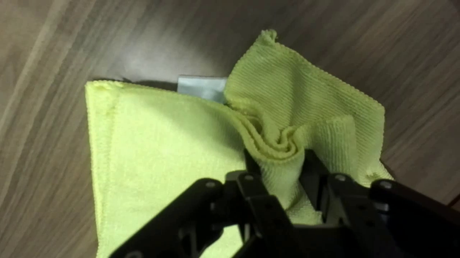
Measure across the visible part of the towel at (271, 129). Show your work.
Actual size: about 19.2 cm
Edges: (91, 159), (383, 112)
Size in the image = sqrt((383 - 91)^2 + (159 - 112)^2) = 296 px
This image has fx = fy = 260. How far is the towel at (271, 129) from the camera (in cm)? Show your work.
Depth = focal length * actual size / size in the image = 260 * 19.2 / 296 = 16.9 cm
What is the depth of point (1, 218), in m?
0.21
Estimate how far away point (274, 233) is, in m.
0.08
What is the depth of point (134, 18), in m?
0.16
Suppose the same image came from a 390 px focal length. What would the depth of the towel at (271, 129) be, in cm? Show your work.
Depth = focal length * actual size / size in the image = 390 * 19.2 / 296 = 25.3 cm
